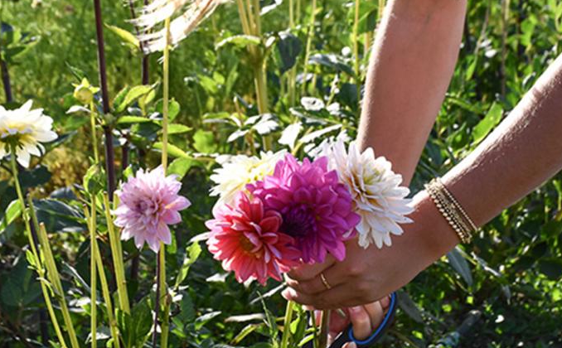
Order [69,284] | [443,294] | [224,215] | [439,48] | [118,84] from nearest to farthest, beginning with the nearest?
[224,215]
[439,48]
[69,284]
[443,294]
[118,84]

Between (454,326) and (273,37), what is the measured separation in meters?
0.77

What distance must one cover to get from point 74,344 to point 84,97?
0.29 meters

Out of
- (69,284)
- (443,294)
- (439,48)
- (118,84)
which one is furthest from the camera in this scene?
(118,84)

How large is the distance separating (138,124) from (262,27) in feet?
5.73

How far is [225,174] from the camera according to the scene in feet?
3.87

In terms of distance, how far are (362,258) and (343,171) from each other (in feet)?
0.47

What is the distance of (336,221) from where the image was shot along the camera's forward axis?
3.59ft

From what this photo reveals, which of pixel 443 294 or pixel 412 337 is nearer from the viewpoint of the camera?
pixel 412 337

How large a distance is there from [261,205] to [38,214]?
731mm

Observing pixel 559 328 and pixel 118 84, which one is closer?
pixel 559 328

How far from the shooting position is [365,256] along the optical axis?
1230 mm

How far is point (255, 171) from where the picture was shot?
116cm

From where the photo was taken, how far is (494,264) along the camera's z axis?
8.23ft

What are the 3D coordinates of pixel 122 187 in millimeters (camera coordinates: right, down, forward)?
(-181, 16, 1230)

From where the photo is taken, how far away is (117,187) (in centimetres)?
171

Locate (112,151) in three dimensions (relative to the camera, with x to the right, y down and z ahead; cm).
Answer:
(-24, -3, 156)

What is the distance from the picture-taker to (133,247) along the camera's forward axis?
67.3 inches

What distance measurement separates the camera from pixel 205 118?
2.05 meters

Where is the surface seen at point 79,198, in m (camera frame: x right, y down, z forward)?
(-0.28, 0.03, 1.52)

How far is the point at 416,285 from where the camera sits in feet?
8.08

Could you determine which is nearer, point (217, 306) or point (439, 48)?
point (439, 48)

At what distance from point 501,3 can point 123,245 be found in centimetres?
217
